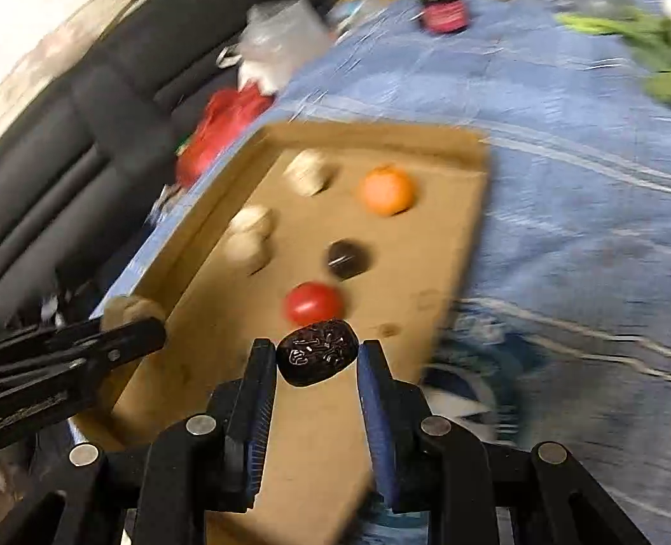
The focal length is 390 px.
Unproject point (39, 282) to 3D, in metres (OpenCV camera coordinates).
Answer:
(-0.842, 0.041, 0.882)

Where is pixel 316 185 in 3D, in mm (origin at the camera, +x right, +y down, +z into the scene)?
(-15, -68, 300)

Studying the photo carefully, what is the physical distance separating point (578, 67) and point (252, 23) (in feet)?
2.385

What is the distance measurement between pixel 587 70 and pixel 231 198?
36.6 centimetres

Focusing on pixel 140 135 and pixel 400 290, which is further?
pixel 140 135

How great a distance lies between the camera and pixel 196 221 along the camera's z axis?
11.87 inches

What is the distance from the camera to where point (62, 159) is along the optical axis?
2.787ft

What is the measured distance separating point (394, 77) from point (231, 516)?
39.9 centimetres

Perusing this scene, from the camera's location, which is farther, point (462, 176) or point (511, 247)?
point (462, 176)

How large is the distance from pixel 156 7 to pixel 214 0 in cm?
17.4

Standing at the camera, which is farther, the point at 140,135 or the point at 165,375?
the point at 140,135

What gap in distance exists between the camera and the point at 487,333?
0.211 meters

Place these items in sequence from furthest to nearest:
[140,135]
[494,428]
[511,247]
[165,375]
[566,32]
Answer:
[140,135] > [566,32] > [165,375] > [511,247] > [494,428]

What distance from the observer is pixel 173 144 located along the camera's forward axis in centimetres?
95.8

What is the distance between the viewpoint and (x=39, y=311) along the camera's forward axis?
35.12 inches

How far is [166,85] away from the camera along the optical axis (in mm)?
911

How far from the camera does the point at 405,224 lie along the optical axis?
0.877ft

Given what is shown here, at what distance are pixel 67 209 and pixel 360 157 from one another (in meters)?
0.971

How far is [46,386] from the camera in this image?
0.111 metres

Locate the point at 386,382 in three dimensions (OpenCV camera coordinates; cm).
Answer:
(1.3, 2.9, 9.9)

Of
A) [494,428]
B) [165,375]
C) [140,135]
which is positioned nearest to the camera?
[494,428]

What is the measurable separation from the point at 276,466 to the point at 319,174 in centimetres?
21.0

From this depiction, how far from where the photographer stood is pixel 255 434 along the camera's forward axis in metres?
0.081
